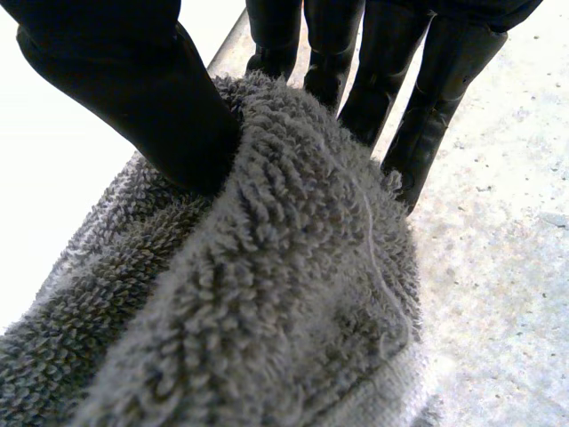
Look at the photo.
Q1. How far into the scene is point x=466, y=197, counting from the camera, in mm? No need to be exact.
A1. Estimated at 654 millimetres.

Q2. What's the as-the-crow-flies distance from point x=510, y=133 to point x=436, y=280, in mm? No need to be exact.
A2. My estimate is 311 millimetres.

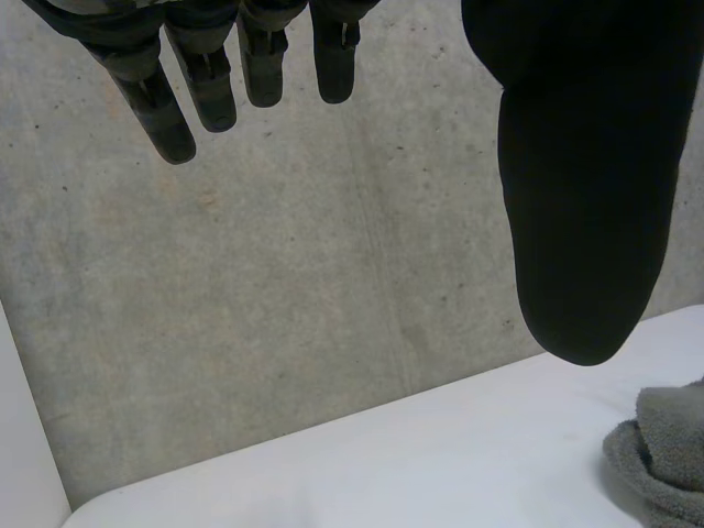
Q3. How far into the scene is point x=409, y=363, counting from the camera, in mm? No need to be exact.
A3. Estimated at 764 millimetres.

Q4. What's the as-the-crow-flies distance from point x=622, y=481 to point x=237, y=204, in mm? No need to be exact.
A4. My estimate is 613 millimetres.

